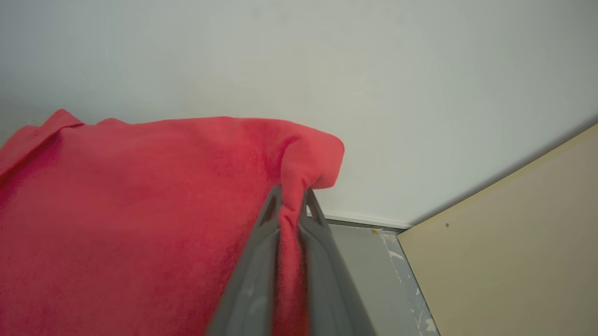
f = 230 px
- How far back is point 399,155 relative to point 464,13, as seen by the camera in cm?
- It's 20.9 centimetres farther away.
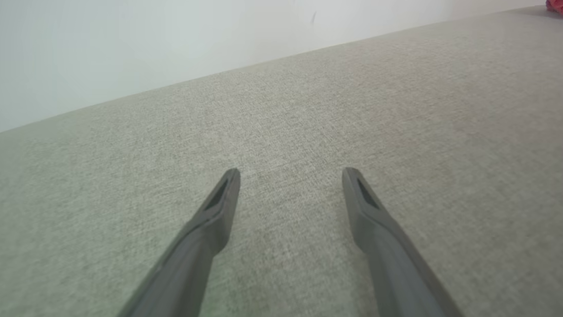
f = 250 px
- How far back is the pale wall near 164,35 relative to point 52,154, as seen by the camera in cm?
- It's 21.5 centimetres farther away.
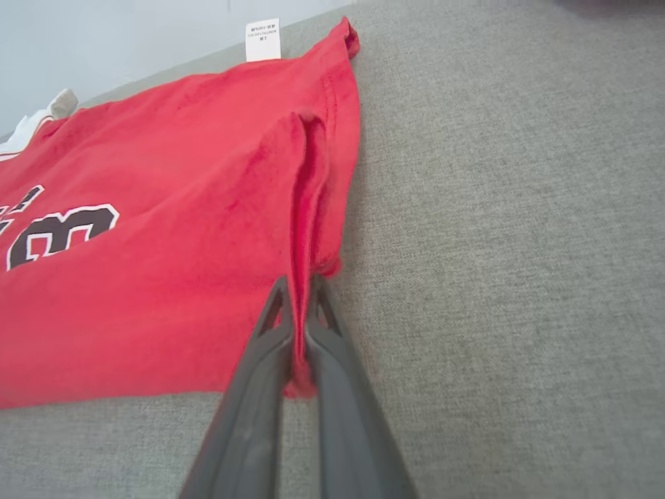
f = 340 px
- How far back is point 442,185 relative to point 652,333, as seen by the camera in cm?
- It's 4.9 centimetres farther away.
